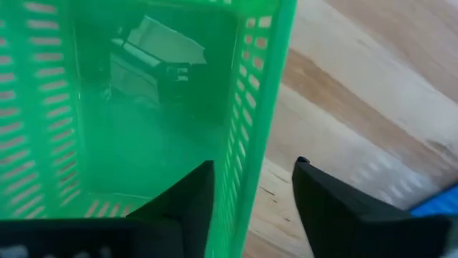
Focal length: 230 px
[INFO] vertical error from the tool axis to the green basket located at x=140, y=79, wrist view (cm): 3.6 up
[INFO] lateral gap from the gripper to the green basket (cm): 6.4 left
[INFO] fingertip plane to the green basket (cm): 3.7
